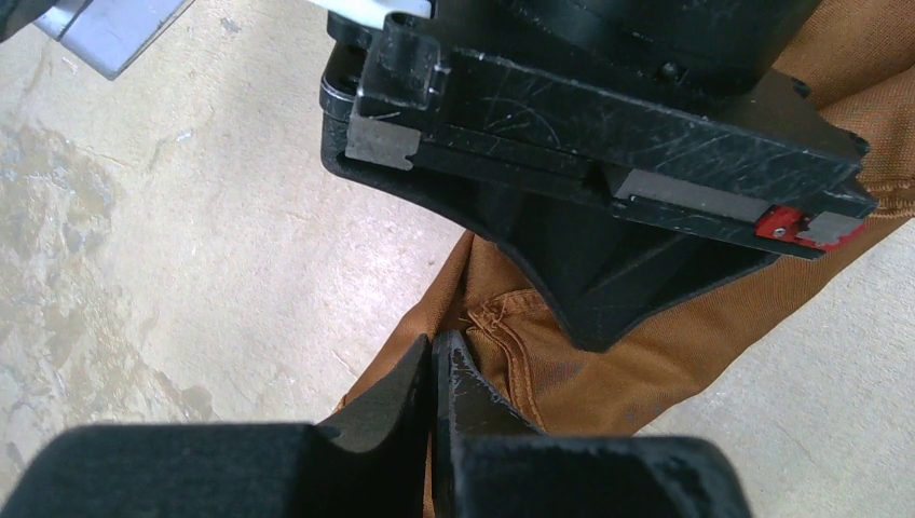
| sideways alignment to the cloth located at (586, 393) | Right 0.05 metres |
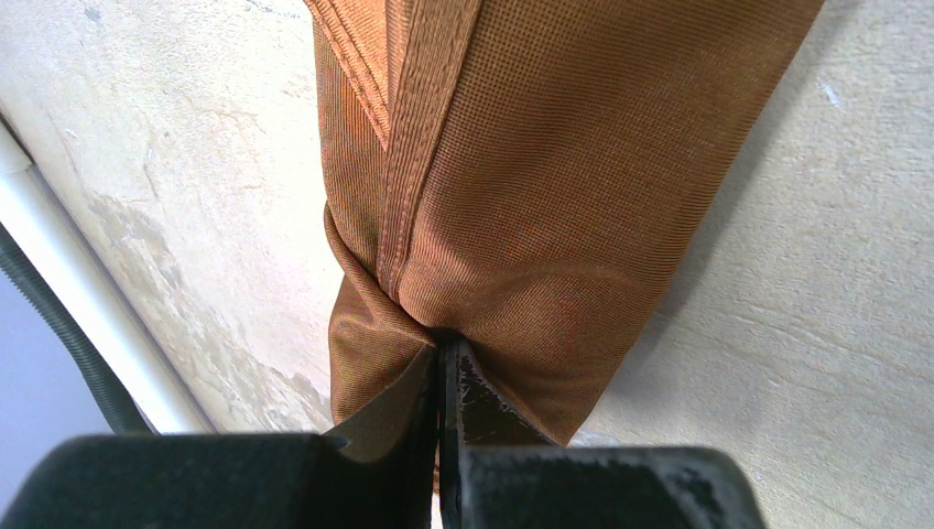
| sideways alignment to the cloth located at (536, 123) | Right 0.02 metres |
